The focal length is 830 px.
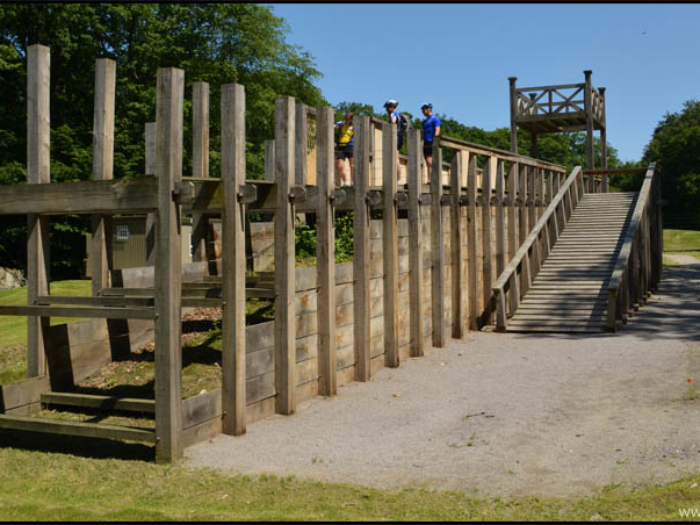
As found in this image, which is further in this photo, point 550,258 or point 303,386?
point 550,258

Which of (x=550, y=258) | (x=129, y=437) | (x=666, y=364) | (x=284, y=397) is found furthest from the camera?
(x=550, y=258)

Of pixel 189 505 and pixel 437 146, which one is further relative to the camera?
pixel 437 146

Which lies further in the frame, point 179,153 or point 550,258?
point 550,258

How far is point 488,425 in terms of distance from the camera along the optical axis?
8.34m

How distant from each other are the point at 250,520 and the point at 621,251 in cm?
1352

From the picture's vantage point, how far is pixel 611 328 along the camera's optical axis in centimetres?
1477

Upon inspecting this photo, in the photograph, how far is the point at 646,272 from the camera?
761 inches

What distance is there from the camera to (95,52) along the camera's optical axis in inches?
1377

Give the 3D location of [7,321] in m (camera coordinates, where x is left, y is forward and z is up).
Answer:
(8.29, 20.45, -1.42)

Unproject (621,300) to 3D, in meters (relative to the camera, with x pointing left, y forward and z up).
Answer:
(-5.16, 15.72, -0.72)

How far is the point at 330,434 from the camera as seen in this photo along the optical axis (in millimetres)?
8204

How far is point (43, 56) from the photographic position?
789 cm

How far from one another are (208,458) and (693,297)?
15.2 meters

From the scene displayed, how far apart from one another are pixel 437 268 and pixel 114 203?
6903 mm

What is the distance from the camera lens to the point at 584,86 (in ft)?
88.6

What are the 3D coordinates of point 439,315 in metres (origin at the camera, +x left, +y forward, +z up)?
(-1.44, 13.38, -0.85)

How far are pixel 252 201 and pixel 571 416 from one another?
3977 millimetres

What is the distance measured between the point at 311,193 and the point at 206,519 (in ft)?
17.5

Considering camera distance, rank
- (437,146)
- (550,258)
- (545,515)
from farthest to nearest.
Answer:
(550,258), (437,146), (545,515)

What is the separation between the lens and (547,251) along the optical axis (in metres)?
19.3

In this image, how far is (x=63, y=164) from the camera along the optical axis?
32.3 metres

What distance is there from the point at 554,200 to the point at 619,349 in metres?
7.98
